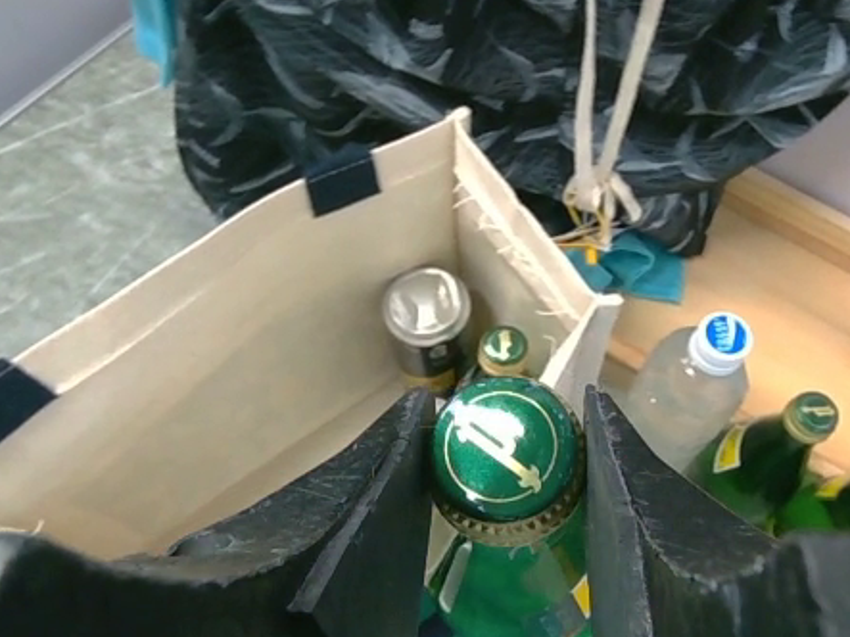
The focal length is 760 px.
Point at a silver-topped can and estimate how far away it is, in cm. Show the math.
Position in the image: (428, 307)
Edges: (385, 325), (464, 334)
Size in pixels = √((464 - 385)² + (334 - 325)²) = 80 px
Actual size ≈ 4.9 cm
Depth = focal length × actual size / size in pixels = 760 × 4.9 / 80 = 46.6 cm
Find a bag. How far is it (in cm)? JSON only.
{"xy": [233, 369], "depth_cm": 44.7}
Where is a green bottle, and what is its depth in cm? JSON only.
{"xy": [753, 469], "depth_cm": 47.3}
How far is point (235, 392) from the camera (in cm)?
46.9
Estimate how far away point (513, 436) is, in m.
0.128
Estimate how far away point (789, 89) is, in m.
0.482
